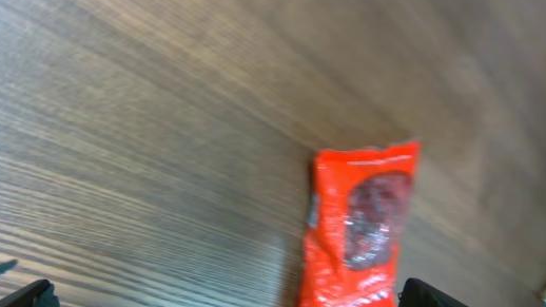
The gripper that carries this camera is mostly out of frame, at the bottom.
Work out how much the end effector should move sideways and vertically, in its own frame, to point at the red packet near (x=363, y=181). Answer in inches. right by 4.1, down by 1.9
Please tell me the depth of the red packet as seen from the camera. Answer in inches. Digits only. 10.6
